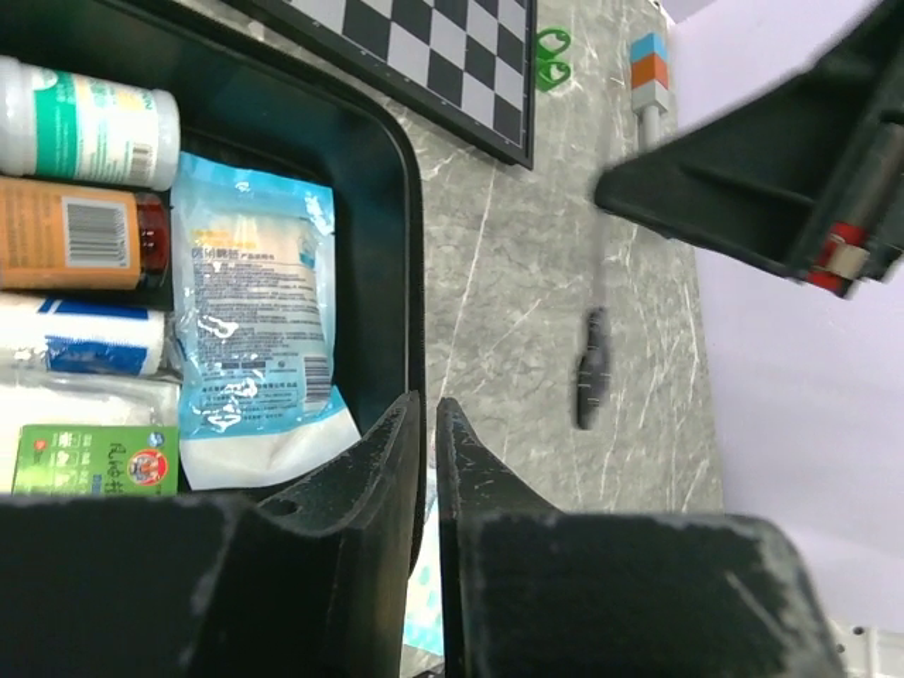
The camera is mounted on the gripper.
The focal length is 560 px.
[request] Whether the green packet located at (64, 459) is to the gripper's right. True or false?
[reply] False.
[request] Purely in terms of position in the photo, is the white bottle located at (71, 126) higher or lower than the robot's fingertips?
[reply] Higher.
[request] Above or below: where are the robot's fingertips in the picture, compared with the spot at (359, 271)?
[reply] Below.
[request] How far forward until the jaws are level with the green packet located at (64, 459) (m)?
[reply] Around 0.019 metres.
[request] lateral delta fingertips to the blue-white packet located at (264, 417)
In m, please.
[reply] Left: 0.090 metres.
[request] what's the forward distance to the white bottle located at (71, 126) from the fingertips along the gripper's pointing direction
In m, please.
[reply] Around 0.128 metres.
